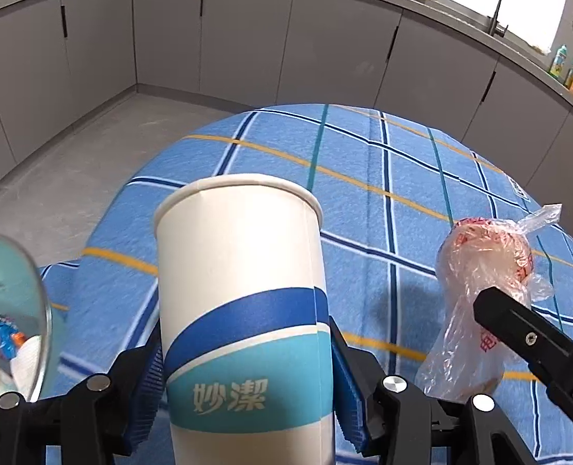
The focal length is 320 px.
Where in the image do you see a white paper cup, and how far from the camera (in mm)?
(244, 327), 74 mm

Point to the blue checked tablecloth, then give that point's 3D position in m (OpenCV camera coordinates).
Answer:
[389,193], at (0.103, -0.039, 0.304)

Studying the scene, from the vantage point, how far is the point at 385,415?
0.229 ft

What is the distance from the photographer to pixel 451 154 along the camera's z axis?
1.291ft

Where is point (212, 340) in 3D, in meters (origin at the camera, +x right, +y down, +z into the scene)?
(-0.018, 0.026, 0.073)

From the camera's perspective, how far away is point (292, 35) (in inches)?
45.13

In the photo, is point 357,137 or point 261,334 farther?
point 357,137

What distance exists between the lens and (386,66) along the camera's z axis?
1.128 metres

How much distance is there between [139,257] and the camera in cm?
19.4

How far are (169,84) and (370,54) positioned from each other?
3.339 feet

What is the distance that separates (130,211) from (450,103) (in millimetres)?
1327

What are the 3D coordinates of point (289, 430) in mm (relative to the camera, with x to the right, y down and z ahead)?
(2, 48, 67)

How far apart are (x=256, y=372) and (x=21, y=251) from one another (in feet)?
0.768

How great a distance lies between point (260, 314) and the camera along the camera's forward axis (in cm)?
7.6

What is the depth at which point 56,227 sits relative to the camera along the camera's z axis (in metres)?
0.899

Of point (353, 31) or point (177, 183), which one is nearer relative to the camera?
point (177, 183)

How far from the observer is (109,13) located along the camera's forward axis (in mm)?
1048

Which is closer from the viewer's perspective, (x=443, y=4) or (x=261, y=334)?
(x=261, y=334)

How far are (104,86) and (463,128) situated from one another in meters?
1.676
